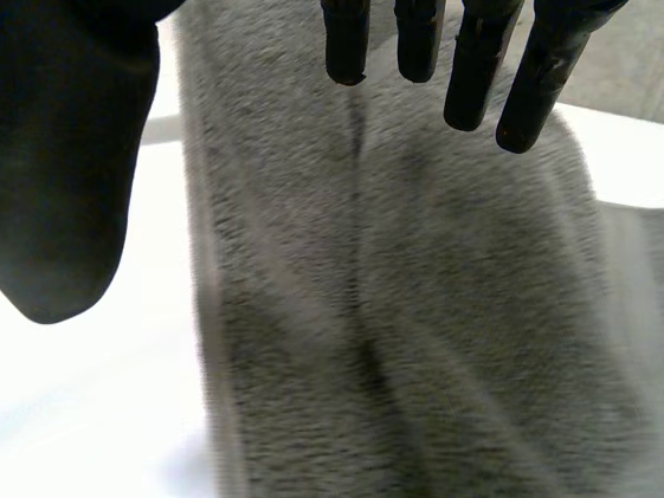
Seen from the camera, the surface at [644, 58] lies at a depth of 0.61 m.
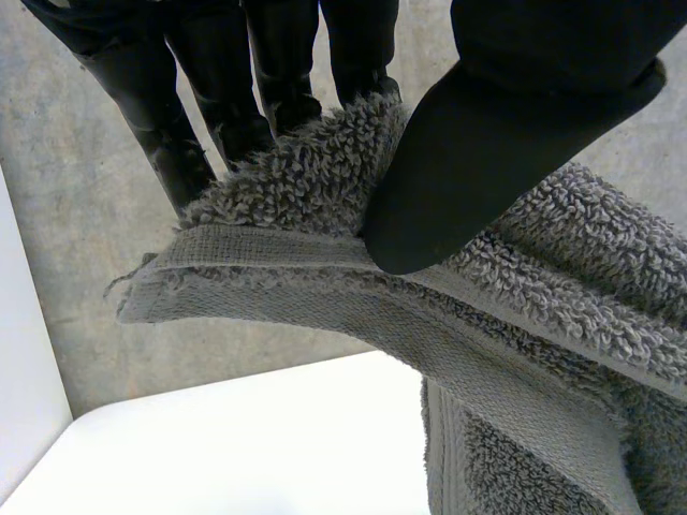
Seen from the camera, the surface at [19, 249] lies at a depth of 0.55 m.
